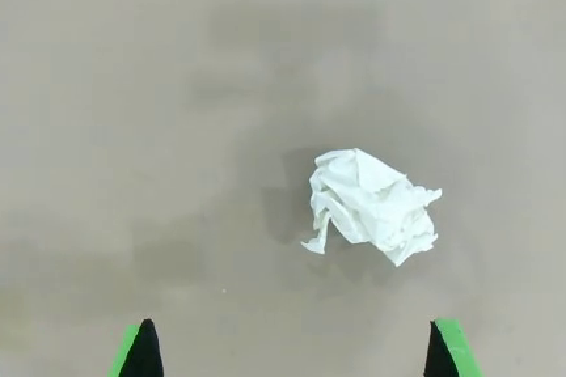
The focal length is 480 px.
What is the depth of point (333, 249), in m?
0.235
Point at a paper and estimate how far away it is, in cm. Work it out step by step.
Location: (370, 200)
Opposite edges: (311, 197), (427, 215)
Span in the image = √((427 - 311)² + (215 - 197)²) = 117 px
Real span ≈ 5.4 cm
Distance = focal length × real span / span in the image = 480 × 5.4 / 117 = 22.2 cm
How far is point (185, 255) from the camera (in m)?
0.232
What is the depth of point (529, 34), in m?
0.218
